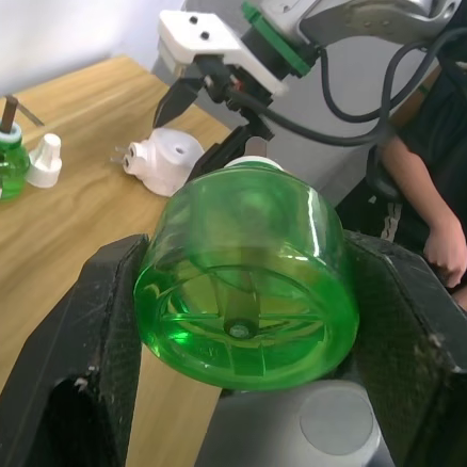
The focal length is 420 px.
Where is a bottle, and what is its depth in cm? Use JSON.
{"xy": [243, 275], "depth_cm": 7.6}
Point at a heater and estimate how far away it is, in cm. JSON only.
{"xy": [165, 158], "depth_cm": 36.9}
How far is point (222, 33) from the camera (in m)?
0.286
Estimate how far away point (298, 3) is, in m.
0.288
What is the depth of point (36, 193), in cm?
31.8
